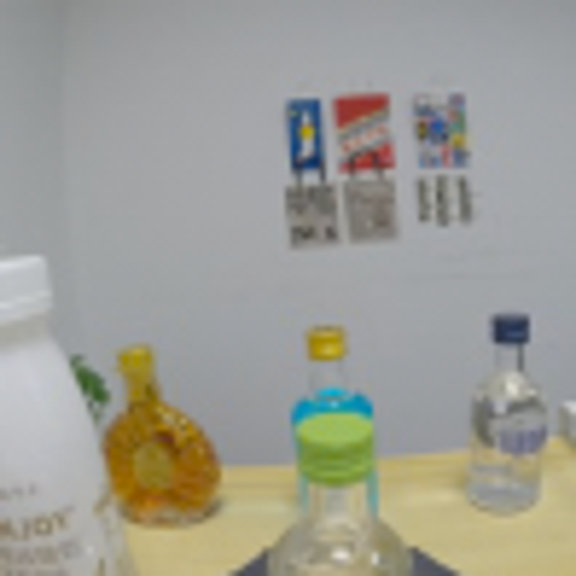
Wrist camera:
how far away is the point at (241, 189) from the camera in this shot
193.2 centimeters
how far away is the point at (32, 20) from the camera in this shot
162.8 centimeters
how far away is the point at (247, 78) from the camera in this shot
186.4 centimeters
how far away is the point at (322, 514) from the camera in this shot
11.8 centimeters
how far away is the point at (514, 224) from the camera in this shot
185.7 centimeters
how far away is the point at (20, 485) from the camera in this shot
12.1 centimeters
